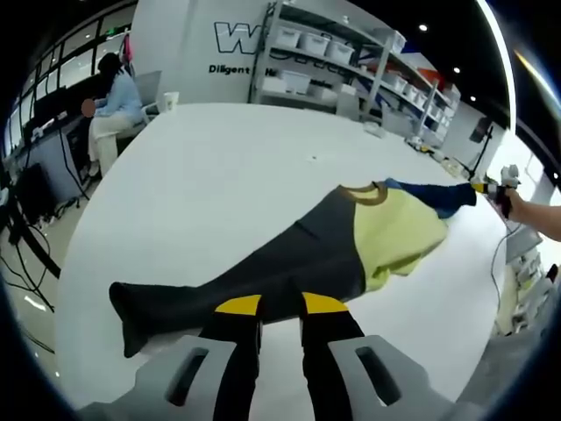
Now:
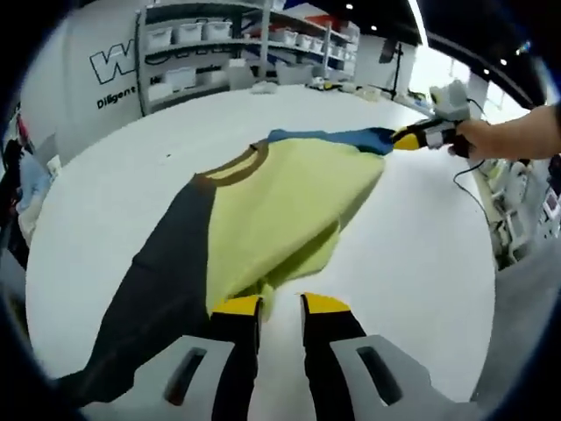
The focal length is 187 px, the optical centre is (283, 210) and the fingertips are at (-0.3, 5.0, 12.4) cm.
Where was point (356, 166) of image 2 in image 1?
[434, 228]
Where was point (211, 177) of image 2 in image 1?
[351, 193]
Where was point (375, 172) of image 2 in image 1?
[441, 237]
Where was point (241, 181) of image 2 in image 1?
[371, 206]
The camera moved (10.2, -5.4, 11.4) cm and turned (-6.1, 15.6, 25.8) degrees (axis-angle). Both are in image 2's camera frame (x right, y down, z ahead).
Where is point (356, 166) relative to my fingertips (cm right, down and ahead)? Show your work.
Same point in image 1: (434, 228)
Lens distortion: too large to triangulate
Depth by eye ≈ 25.5 cm
Right of the camera ≈ 10.7 cm
Down from the camera ≈ -6.4 cm
Offset = (right, down, depth) − fingertips = (10.7, -6.4, 25.5) − (-0.3, 5.0, 12.4) = (11.0, -11.4, 13.1) cm
Between the fingers? no
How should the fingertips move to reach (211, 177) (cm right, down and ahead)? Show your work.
Same point in image 1: (351, 193)
Lens distortion: too large to triangulate
Depth by eye ≈ 23.9 cm
Right of the camera ≈ -9.9 cm
Down from the camera ≈ -4.4 cm
Offset = (right, down, depth) − fingertips = (-9.9, -4.4, 23.9) − (-0.3, 5.0, 12.4) = (-9.6, -9.4, 11.5) cm
Between the fingers? no
